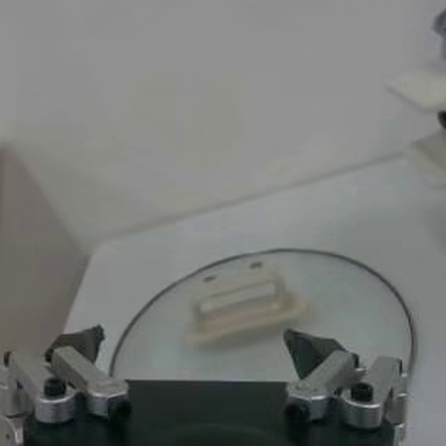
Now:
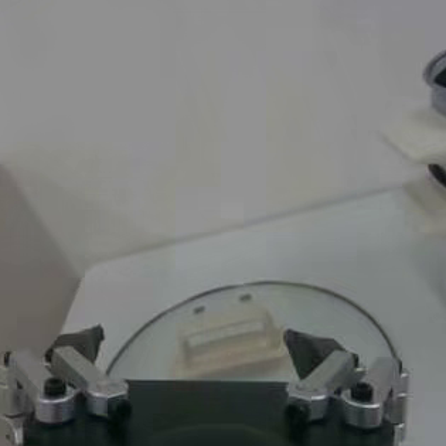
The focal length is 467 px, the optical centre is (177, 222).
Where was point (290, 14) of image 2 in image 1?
out of view
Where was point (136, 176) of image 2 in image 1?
[143, 151]
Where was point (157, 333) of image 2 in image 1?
[169, 303]
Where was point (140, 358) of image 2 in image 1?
[151, 329]
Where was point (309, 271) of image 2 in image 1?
[319, 238]
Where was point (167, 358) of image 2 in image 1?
[180, 327]
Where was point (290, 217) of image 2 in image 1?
[299, 188]
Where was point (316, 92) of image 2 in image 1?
[322, 59]
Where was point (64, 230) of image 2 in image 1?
[72, 208]
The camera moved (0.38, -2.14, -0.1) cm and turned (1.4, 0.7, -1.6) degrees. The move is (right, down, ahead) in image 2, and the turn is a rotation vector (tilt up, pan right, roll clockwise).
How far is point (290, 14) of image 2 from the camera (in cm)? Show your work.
Same point in image 1: out of view, so can't triangulate
Depth ≈ 57.2 cm
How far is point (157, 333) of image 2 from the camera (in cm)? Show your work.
Same point in image 1: (169, 303)
Lens distortion: small
With the camera's turn undone = (169, 303) rotated by (-1.4, -0.7, 1.6) degrees = (161, 314)
Disparity in y = 314 − 333 = -19 px
Pixels from centre = 314 − 222 = 92 px
Depth = (focal length × move down − pixels from centre × move ahead) ÷ disparity = (467 × (-2.14) − 92 × (-0.1)) ÷ (-19) = (-999.38 − (-9.2)) ÷ (-19) = -990.18 ÷ (-19) = 52.1 cm
